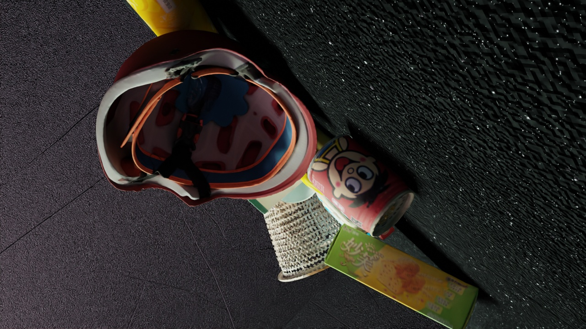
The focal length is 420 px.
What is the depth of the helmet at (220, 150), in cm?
50.4
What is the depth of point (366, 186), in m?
0.40
